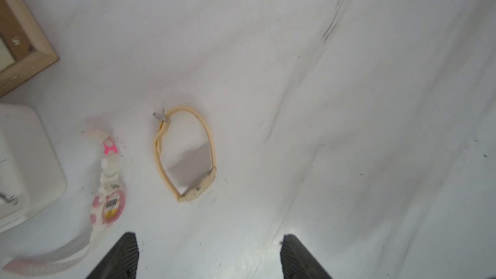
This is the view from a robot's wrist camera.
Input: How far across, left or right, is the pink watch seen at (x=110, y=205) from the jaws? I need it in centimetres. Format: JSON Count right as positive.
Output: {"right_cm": -8.7}
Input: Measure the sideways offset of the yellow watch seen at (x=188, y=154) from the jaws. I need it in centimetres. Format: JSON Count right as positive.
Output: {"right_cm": -2.5}
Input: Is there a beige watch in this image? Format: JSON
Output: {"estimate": true}
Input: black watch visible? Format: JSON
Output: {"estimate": false}
